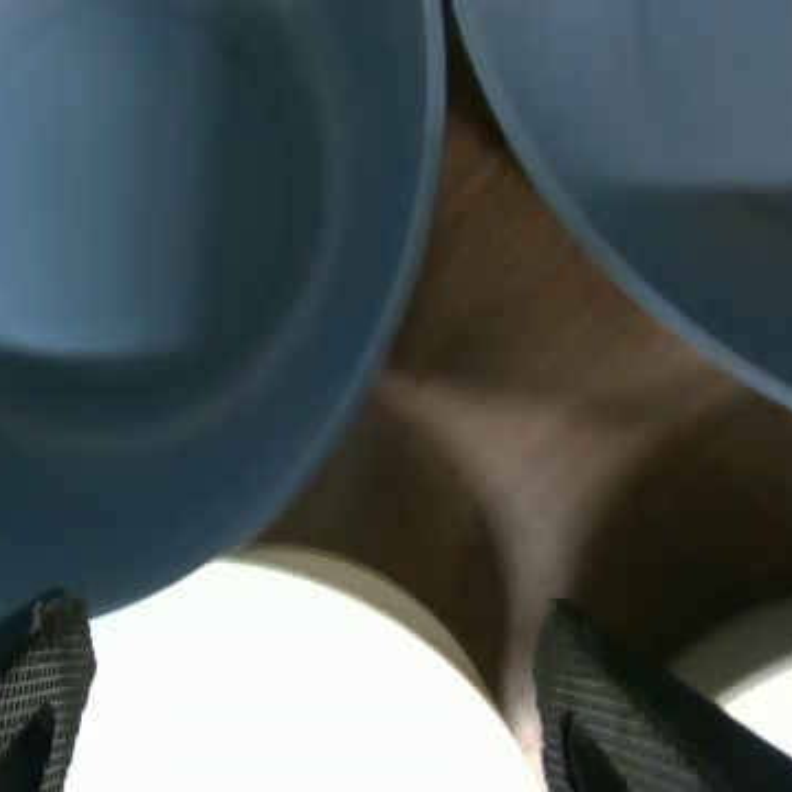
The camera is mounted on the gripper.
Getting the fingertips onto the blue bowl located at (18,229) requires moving 2.9 inches to the left, 1.3 inches up and 4.3 inches forward.
